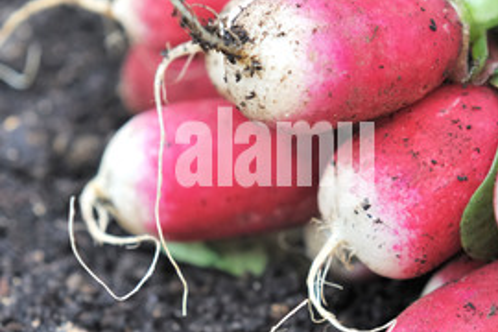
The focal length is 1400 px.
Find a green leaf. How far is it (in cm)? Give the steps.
Pixel: (224, 255)
Edge pixels: (170, 251), (268, 259)
Apparent size = sqrt((268 - 170)**2 + (259 - 251)**2) = 98 px
Actual size ~ 1.9 cm
Distance = focal length * actual size / apparent size = 1400 * 1.9 / 98 = 27.1 cm
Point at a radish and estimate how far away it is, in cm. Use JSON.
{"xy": [355, 43], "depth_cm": 23.0}
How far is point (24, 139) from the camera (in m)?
0.302
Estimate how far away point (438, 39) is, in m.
0.238
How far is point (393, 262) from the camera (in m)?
0.236
